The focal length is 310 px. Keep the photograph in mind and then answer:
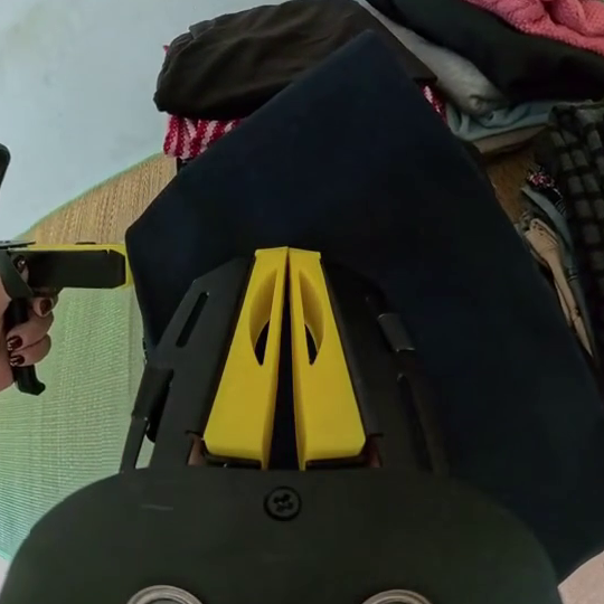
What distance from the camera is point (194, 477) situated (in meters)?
0.05

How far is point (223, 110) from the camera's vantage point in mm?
264

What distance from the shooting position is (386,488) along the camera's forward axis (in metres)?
0.05

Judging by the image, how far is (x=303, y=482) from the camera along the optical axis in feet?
0.17
